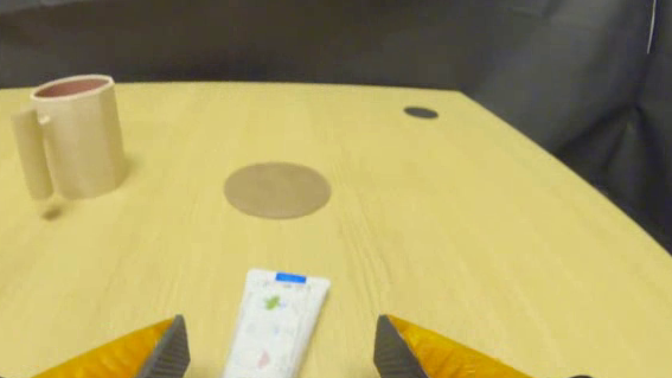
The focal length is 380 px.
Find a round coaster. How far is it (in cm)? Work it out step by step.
Pixel: (276, 190)
Endpoints: (223, 190), (331, 190)
Apparent size = 331 − 223 = 108 px
Physical size ≈ 9.4 cm
Distance = focal length × physical size ÷ apparent size = 380 × 9.4 ÷ 108 = 33.1 cm
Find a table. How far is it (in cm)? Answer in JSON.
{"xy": [475, 256], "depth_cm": 24.5}
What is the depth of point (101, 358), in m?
0.102
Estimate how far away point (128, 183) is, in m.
0.331
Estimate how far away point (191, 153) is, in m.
0.397
